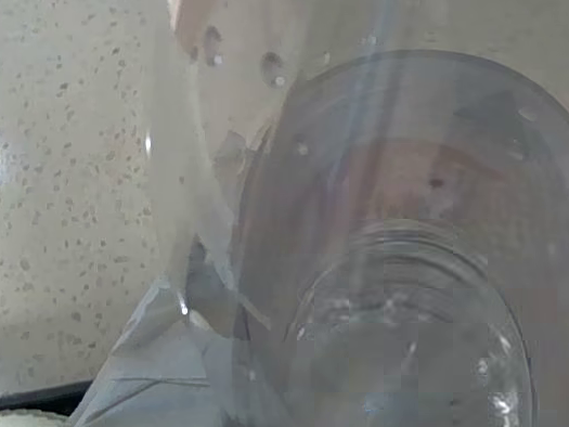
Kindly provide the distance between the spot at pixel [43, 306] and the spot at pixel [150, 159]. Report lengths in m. 0.069 m
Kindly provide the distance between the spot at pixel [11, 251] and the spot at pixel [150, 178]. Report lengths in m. 0.060 m
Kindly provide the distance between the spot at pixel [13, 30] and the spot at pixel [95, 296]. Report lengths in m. 0.133 m
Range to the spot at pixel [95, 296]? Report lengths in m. 0.270 m
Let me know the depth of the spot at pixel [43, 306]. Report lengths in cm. 27.1 cm
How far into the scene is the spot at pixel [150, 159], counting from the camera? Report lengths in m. 0.288 m
